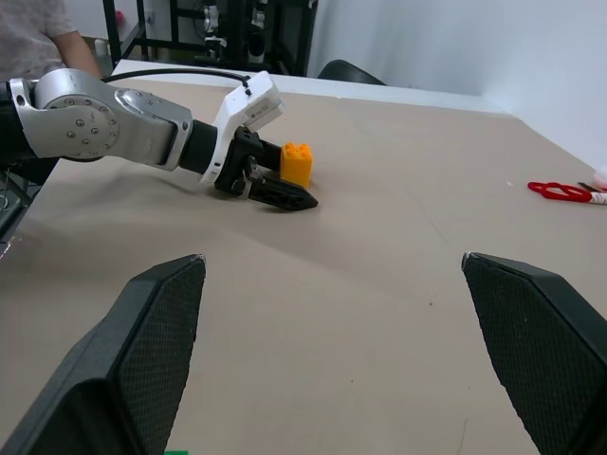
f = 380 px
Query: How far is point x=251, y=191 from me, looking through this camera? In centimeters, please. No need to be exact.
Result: approximately 37 cm
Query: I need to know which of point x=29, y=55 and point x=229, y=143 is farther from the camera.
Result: point x=29, y=55
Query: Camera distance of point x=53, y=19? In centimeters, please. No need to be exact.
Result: approximately 91 cm
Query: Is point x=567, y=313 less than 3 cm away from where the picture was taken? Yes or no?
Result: no
